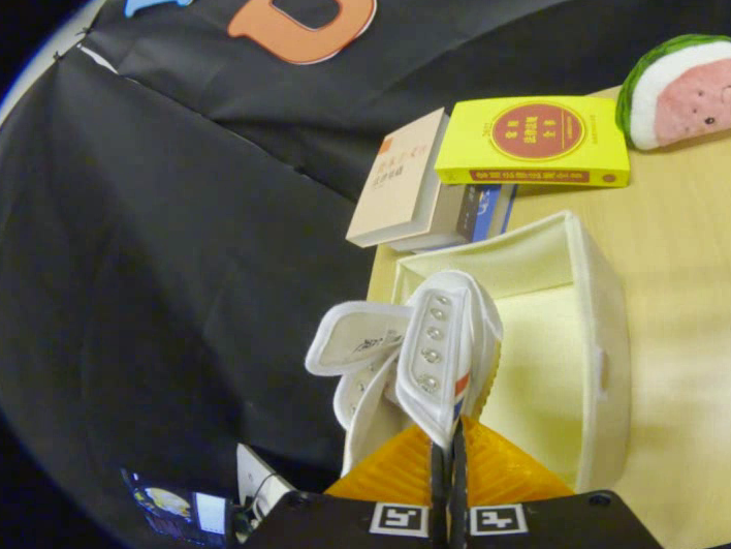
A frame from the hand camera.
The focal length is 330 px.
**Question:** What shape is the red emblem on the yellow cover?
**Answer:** oval

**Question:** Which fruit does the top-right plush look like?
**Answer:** watermelon

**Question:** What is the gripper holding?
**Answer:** shoe

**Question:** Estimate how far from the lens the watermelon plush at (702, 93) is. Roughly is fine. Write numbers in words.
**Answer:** Seventeen centimetres

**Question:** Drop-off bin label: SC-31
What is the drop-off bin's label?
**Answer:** SC-31

